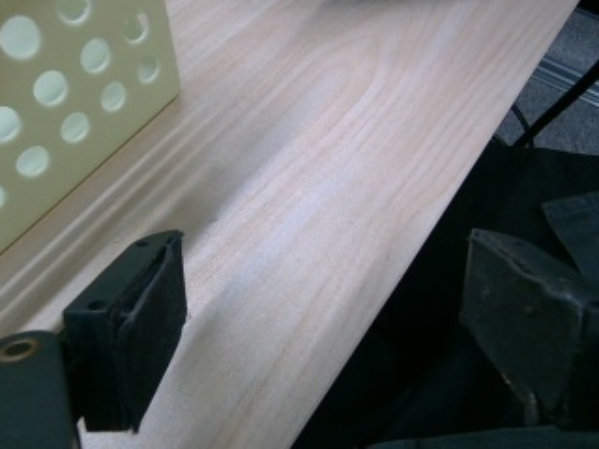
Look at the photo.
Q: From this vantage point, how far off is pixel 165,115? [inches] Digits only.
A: 5.8
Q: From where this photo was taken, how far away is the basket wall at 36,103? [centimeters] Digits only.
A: 10.0
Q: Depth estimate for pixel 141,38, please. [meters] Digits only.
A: 0.117
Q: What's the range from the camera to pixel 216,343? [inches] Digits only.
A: 4.4
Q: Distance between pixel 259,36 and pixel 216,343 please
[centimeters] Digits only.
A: 12.7
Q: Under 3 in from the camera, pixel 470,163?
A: No
